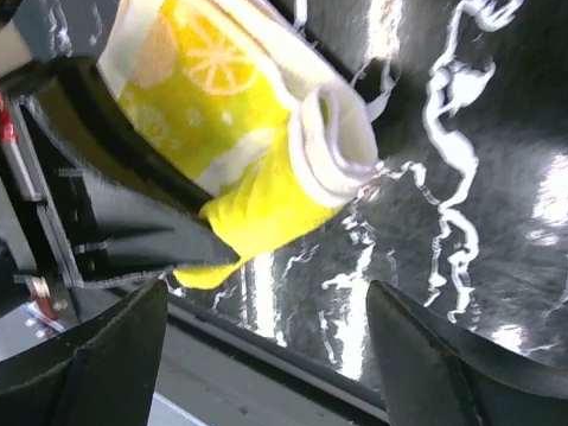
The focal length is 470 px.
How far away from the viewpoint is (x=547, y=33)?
6.59 inches

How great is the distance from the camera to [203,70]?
0.245 meters

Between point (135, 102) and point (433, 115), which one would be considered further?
point (135, 102)

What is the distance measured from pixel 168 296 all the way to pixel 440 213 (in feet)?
0.826

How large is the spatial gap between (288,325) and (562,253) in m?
0.179

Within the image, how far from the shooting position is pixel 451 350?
0.287 ft

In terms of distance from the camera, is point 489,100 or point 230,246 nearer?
point 489,100

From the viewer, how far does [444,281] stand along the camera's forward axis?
23.6 cm

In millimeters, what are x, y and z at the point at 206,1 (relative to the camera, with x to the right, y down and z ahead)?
(-37, -100, 221)

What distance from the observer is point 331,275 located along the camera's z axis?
0.909ft

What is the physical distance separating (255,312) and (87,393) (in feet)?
0.840

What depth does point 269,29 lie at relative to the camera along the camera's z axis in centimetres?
21.4

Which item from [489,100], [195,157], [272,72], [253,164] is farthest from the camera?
[195,157]

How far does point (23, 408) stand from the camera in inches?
2.38

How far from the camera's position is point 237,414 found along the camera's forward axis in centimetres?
40.9

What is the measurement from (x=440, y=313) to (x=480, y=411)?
0.613 feet

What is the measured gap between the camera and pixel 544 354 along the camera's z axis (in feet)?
0.731

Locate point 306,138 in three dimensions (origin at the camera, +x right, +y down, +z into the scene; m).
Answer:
(0.009, -0.029, 0.181)

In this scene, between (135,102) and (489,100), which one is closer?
(489,100)

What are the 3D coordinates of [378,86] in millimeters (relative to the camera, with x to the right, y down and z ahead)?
(42, -56, 210)

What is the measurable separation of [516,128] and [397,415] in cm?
12.8

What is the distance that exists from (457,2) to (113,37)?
18.5 centimetres

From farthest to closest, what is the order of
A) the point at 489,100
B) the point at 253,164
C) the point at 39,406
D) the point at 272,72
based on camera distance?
the point at 253,164 → the point at 272,72 → the point at 489,100 → the point at 39,406
